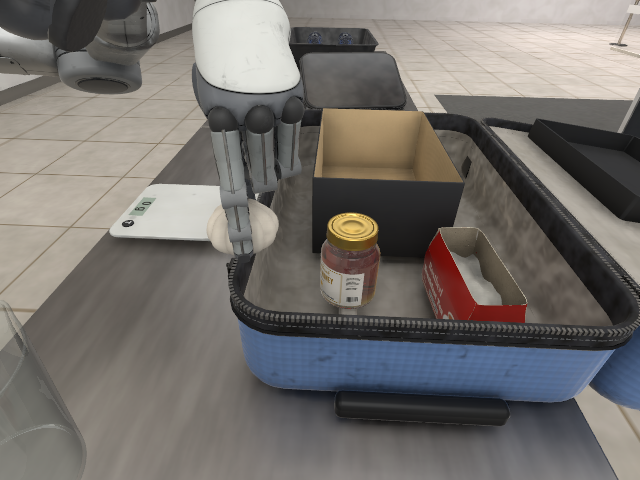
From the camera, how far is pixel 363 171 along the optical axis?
74.9 cm

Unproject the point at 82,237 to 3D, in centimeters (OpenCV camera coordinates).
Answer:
(-124.5, -1.3, 193.7)

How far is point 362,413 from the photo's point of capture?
337 millimetres

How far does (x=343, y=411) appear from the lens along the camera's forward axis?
33.6 centimetres

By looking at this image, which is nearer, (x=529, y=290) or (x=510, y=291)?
(x=510, y=291)

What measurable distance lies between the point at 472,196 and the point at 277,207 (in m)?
0.37

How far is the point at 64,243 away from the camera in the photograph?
1.89 metres

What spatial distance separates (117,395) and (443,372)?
0.32 meters

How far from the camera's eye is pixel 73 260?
1.78 metres

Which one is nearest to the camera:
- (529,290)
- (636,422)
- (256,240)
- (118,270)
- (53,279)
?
(256,240)

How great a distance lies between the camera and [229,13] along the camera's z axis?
0.24 m

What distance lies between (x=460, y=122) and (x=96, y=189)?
2355mm

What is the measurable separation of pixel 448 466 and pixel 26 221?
2467 mm

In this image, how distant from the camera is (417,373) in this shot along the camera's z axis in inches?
13.21

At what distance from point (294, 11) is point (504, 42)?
6.20 meters

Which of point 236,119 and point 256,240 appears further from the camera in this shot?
point 256,240

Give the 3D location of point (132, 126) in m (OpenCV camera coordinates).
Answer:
(-1.668, -1.010, 3.287)

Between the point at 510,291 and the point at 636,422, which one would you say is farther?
the point at 636,422

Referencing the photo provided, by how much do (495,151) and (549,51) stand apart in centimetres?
808.3

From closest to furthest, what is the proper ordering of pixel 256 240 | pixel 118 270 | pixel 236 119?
pixel 236 119
pixel 256 240
pixel 118 270

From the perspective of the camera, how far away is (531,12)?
10.62 m

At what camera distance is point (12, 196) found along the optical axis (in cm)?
226.6

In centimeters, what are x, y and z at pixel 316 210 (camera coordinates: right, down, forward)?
(-0.5, -3.9, 49.3)
